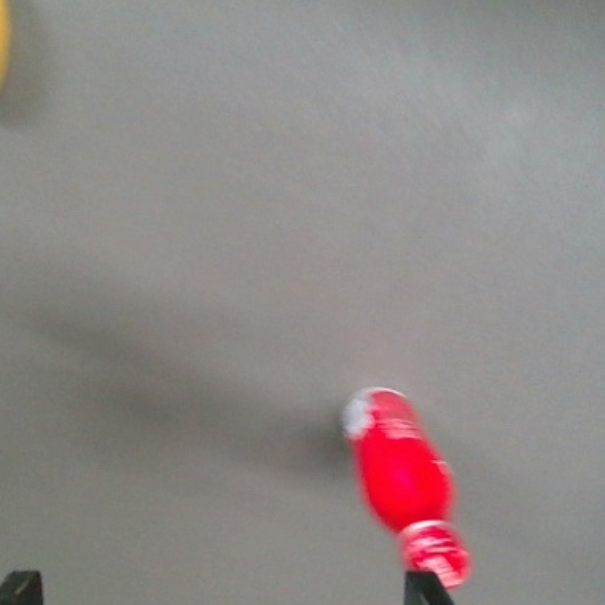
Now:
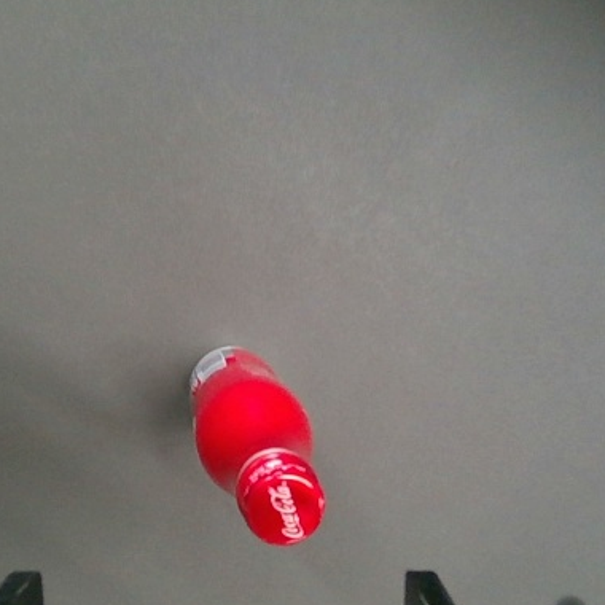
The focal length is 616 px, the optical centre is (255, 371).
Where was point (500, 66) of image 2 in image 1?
[529, 85]
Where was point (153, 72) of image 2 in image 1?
[241, 218]
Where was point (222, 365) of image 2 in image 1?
[370, 421]
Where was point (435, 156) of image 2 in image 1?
[492, 187]
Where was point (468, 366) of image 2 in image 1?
[576, 344]
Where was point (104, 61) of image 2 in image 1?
[203, 226]
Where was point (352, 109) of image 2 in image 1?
[407, 179]
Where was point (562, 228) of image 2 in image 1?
out of view
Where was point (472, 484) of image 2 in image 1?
out of view
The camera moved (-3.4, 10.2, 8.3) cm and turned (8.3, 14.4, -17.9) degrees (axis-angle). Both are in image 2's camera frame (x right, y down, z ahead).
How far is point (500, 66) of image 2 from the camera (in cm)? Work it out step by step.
Match in image 1: (529, 85)
Lens distortion: small
With the camera's turn undone = (529, 85) rotated by (-8.3, -14.4, 17.9) degrees = (404, 267)
Shift in y = 267 − 66 = 201 px
Pixels from centre = 267 − 371 = -104 px
Depth = (focal length × move down − pixels from centre × move ahead) / shift = (616 × 10.2 − (-104) × 8.3) / 201 = (6283.2 − (-863.2)) / 201 = 7146.4 / 201 = 35.6 cm
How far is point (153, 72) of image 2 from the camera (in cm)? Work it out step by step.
Match in image 1: (241, 218)
Lens distortion: small
With the camera's turn undone = (241, 218) rotated by (-8.3, -14.4, 17.9) degrees = (122, 285)
Shift in y = 285 − 72 = 213 px
Pixels from centre = 285 − 371 = -86 px
Depth = (focal length × move down − pixels from centre × move ahead) / shift = (616 × 10.2 − (-86) × 8.3) / 213 = (6283.2 − (-713.8)) / 213 = 6997 / 213 = 32.8 cm
